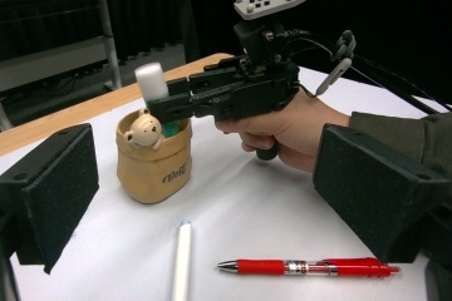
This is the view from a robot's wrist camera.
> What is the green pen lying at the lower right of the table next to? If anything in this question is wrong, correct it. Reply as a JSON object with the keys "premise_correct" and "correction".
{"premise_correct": false, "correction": "The pen at the lower right is red, not green."}
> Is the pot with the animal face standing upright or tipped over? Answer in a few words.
Standing upright
> Can I get the width of the bear-faced pen pot near (153, 161) in centimetres?
approximately 7.4cm
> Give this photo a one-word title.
Gripping
